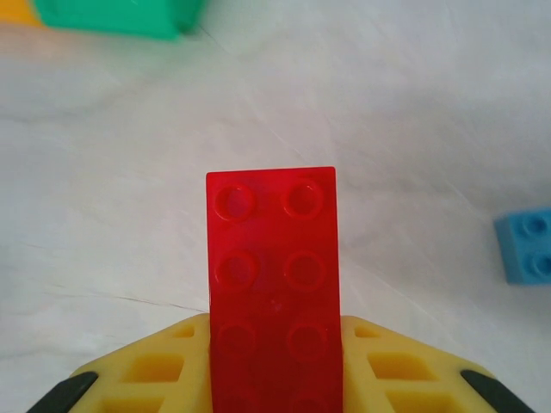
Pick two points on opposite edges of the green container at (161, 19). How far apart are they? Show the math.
True size ≈ 11.3 cm
Edges: (41, 19), (197, 19)
Size in the image = 197 − 41 = 156 px
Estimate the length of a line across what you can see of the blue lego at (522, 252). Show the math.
True size ≈ 3.1 cm
Edges: (522, 212), (522, 284)
Size in the image = 284 − 212 = 72 px
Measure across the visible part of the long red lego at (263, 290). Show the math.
True size ≈ 2.9 cm
Edges: (210, 292), (339, 289)
Size in the image = √((339 − 210)² + (292 − 289)²) = 129 px
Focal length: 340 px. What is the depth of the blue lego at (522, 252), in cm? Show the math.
Distance from the camera = focal length × true size / size in the image = 340 × 3.1 / 72 = 14.6 cm
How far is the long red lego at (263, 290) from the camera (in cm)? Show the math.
Distance from the camera = focal length × true size / size in the image = 340 × 2.9 / 129 = 7.6 cm
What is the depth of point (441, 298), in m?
0.164
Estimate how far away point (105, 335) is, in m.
0.217
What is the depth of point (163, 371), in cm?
6.6
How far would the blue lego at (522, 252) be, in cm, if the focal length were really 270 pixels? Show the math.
Distance from the camera = focal length × true size / size in the image = 270 × 3.1 / 72 = 11.6 cm
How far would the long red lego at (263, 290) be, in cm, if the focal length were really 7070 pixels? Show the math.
Distance from the camera = focal length × true size / size in the image = 7070 × 2.9 / 129 = 158.9 cm
